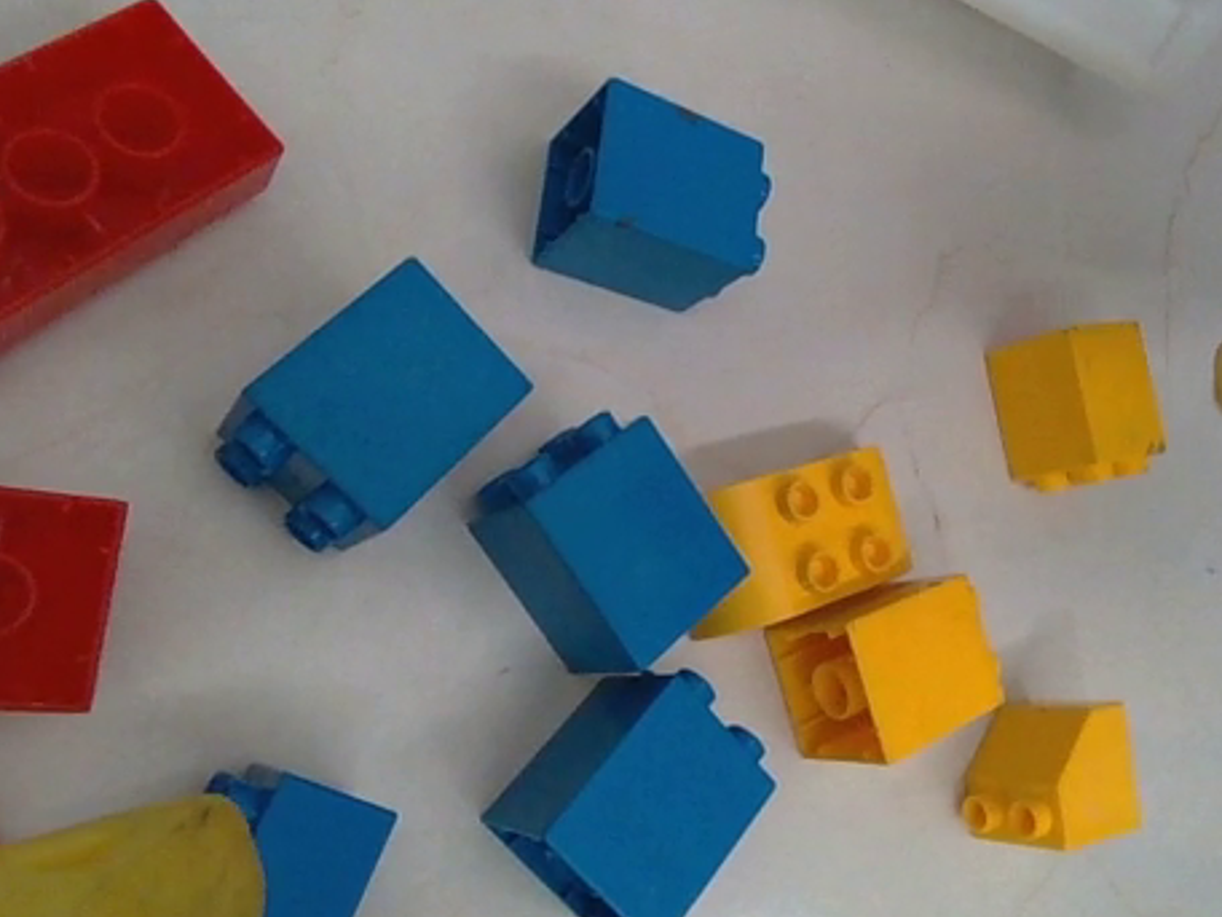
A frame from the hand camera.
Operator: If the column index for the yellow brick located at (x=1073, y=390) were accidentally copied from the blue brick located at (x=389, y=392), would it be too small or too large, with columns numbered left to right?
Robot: too small
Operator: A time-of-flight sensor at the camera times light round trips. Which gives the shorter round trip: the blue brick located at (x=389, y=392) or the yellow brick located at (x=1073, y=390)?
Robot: the blue brick
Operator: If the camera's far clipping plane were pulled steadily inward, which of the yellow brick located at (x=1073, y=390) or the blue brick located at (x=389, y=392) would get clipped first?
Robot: the yellow brick
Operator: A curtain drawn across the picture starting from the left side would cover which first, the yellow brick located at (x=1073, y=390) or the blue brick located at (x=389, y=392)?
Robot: the blue brick
